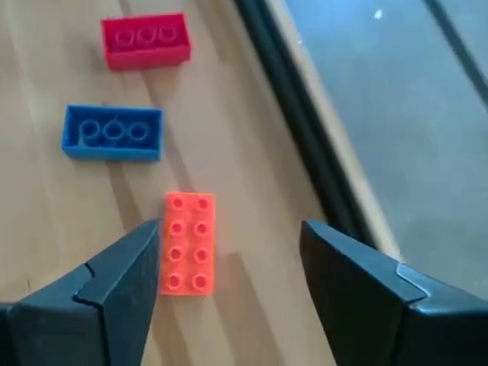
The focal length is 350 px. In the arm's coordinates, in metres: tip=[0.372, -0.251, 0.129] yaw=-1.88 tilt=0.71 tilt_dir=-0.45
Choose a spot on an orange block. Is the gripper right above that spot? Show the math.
Orange block: at (186, 268)
Going straight down, the gripper lands at: (196, 264)
Gap right in the picture ≈ -0.006 m
Gap up in the picture ≈ -0.002 m
Picture right, in the arm's axes = (cos(yaw), sin(yaw)) = (cos(-1.88), sin(-1.88)) = (-0.304, -0.953)
Picture up, in the arm's axes = (-sin(yaw), cos(yaw)) = (0.953, -0.304)
Move = gap right * picture right + gap up * picture up = -0.006 * (-0.304, -0.953) + (-0.002) * (0.953, -0.304) = (0.000, 0.006) m
New position = tip + move = (0.372, -0.251) + (0.000, 0.006) = (0.372, -0.245) m
Distance to move = sqrt(0.000^2 + 0.006^2) = 0.006 m
Lined up (within 0.02 m)? 0.006 < 0.02, so yes
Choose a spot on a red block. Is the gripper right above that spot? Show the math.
Red block: at (146, 40)
Going straight down, the gripper lands at: (196, 264)
Gap right in the picture ≈ -0.041 m
Gap up in the picture ≈ 0.164 m
Picture right, in the arm's axes = (cos(yaw), sin(yaw)) = (cos(-1.88), sin(-1.88)) = (-0.304, -0.953)
Picture up, in the arm's axes = (-sin(yaw), cos(yaw)) = (0.953, -0.304)
Move = gap right * picture right + gap up * picture up = -0.041 * (-0.304, -0.953) + 0.164 * (0.953, -0.304) = (0.169, -0.011) m
New position = tip + move = (0.372, -0.251) + (0.169, -0.011) = (0.541, -0.262) m
Distance to move = sqrt(0.169^2 + (-0.011)^2) = 0.169 m
Lined up (within 0.02 m)? 0.169 >= 0.02, so no
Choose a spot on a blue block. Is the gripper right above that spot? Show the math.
Blue block: at (110, 132)
Going straight down, the gripper lands at: (196, 264)
Gap right in the picture ≈ -0.061 m
Gap up in the picture ≈ 0.088 m
Picture right, in the arm's axes = (cos(yaw), sin(yaw)) = (cos(-1.88), sin(-1.88)) = (-0.304, -0.953)
Picture up, in the arm's axes = (-sin(yaw), cos(yaw)) = (0.953, -0.304)
Move = gap right * picture right + gap up * picture up = -0.061 * (-0.304, -0.953) + 0.088 * (0.953, -0.304) = (0.102, 0.031) m
New position = tip + move = (0.372, -0.251) + (0.102, 0.031) = (0.474, -0.220) m
Distance to move = sqrt(0.102^2 + 0.031^2) = 0.107 m
Lined up (within 0.02 m)? 0.107 >= 0.02, so no
